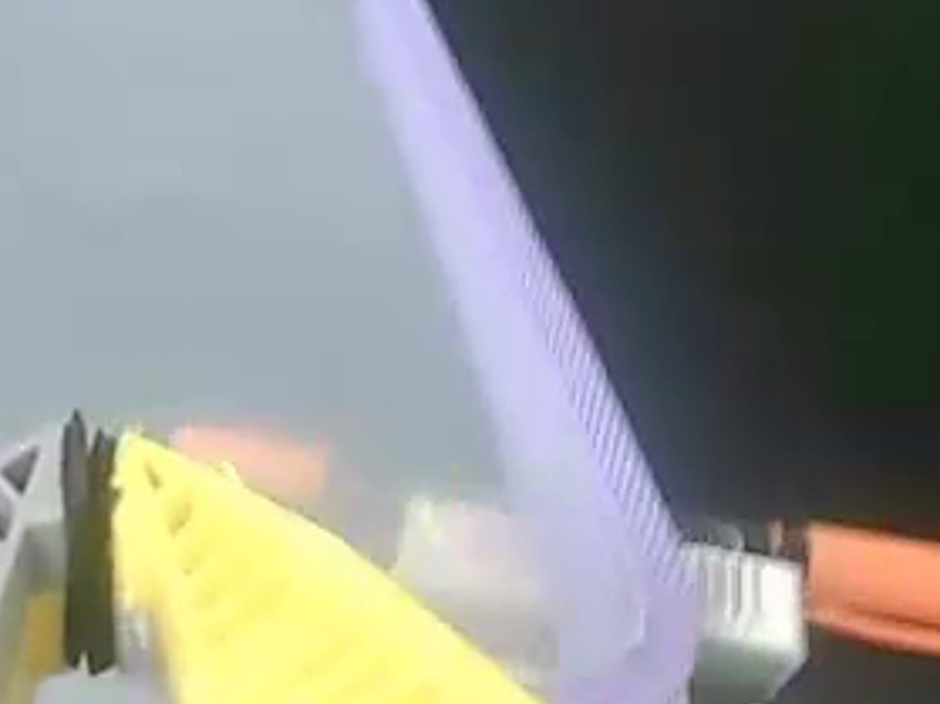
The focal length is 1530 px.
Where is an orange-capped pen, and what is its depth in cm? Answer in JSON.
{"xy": [891, 591], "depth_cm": 22.9}
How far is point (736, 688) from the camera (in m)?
0.213
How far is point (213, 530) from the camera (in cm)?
11.9
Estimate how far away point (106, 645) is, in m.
0.123
